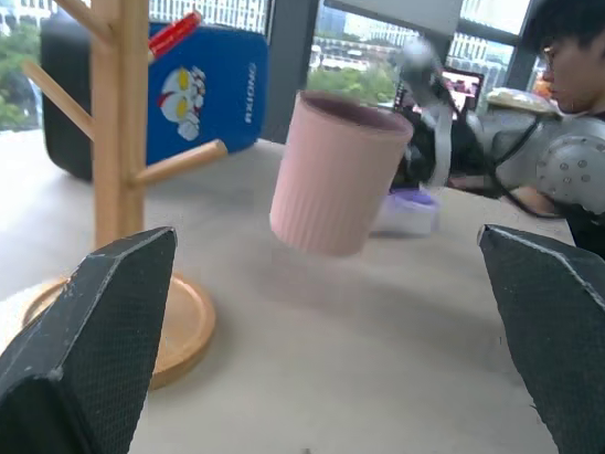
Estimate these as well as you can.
Q: Who is nearer to the camera, the person at pixel (x=587, y=81) or the spot at pixel (x=593, y=282)?
A: The spot at pixel (x=593, y=282).
Q: Is the camera more than 0.24 m away from the spot at pixel (x=188, y=268)?
A: Yes.
Q: The spot at pixel (x=592, y=307) — depth?
A: 0.066 m.
Q: How much distance separates the camera from the spot at pixel (x=555, y=78)?
A: 0.830 m.
Q: Estimate how far from the lens the spot at pixel (x=34, y=324) is.
A: 0.062 m.
Q: From this vantage point, how far off is the spot at pixel (x=173, y=130)?
A: 0.486 m.
Q: I want to know how far the person at pixel (x=587, y=81) is from the spot at pixel (x=34, y=324).
A: 0.967 m.
